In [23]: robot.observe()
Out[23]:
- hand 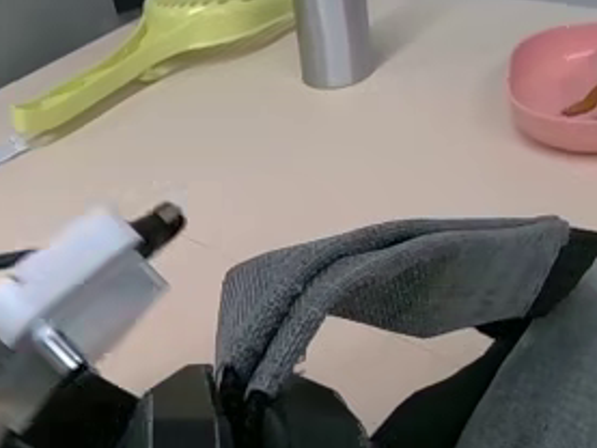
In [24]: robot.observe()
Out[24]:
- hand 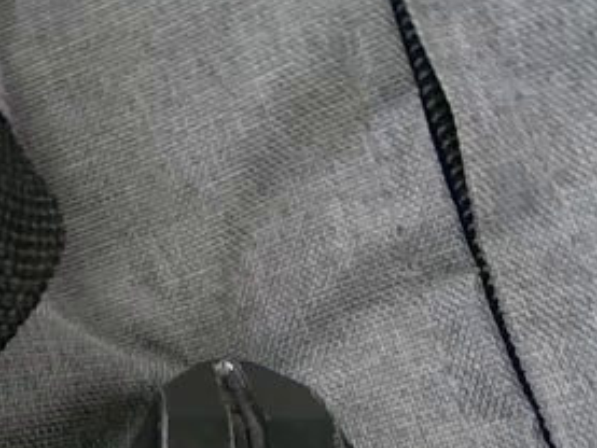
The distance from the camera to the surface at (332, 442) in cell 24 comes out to 7.3cm.
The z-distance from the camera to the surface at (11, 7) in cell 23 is 81.1cm.
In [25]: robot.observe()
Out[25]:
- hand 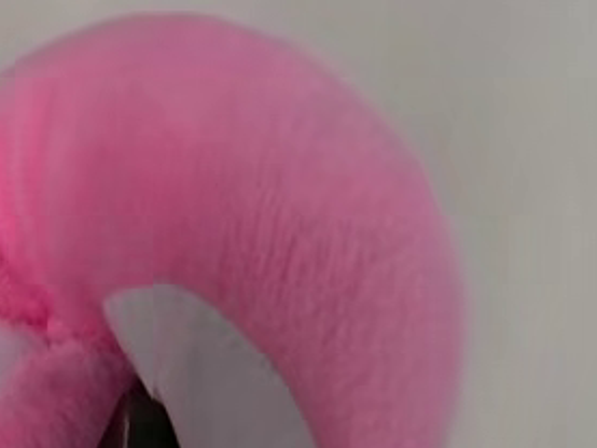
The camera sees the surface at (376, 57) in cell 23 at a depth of 67.3cm.
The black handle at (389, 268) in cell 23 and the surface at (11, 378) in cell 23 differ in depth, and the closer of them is the black handle at (389, 268) in cell 23.
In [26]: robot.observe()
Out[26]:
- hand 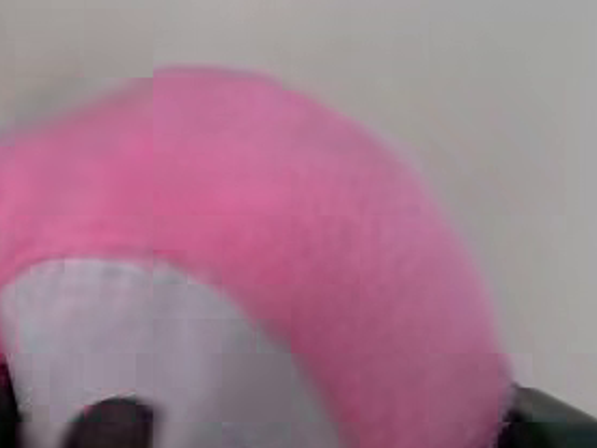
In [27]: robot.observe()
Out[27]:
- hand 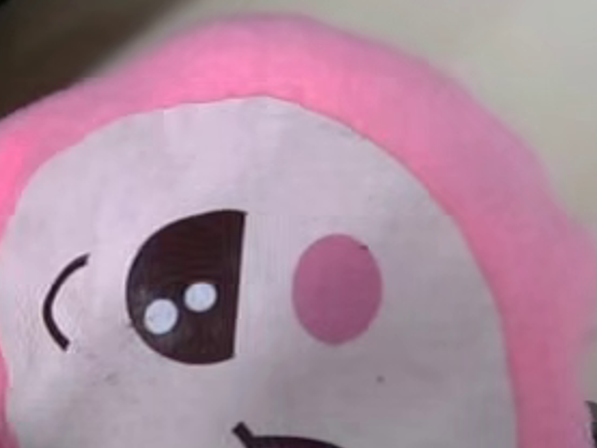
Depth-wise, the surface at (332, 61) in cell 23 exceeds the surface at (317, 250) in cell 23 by 53.6cm.
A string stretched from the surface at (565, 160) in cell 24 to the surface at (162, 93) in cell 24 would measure 4.4cm.
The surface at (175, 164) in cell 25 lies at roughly 8.1cm from the camera.
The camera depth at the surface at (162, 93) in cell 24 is 10.0cm.
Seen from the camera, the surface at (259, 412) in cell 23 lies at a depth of 8.2cm.
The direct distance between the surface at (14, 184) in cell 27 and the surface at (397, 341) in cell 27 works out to 4.6cm.
